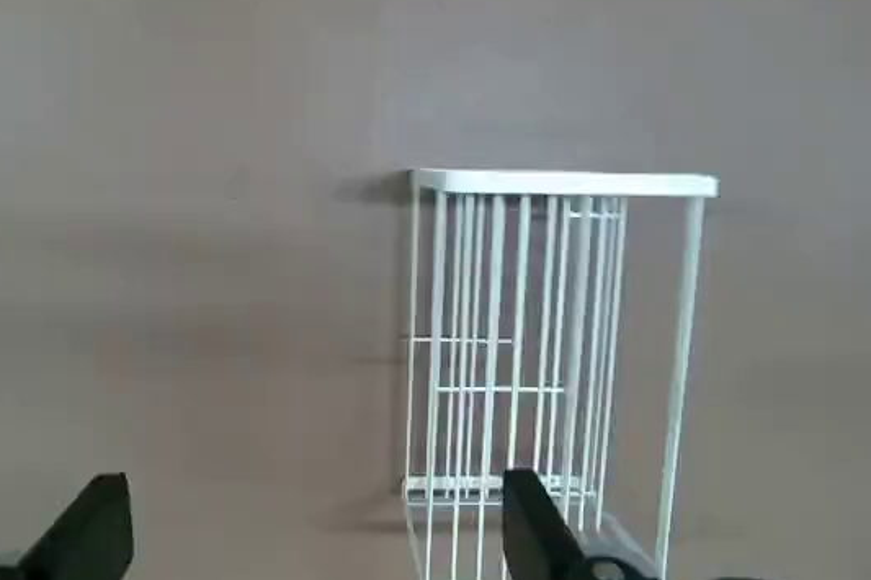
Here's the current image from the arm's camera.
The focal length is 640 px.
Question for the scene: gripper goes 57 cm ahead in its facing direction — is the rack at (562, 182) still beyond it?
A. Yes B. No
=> B
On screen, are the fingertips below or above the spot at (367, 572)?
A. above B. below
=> A
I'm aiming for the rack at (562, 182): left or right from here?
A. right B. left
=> A
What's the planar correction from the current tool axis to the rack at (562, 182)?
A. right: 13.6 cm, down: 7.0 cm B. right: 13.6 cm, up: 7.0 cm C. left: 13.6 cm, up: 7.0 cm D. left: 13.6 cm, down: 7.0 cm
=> B
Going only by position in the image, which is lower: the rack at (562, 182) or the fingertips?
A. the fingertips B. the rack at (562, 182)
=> A
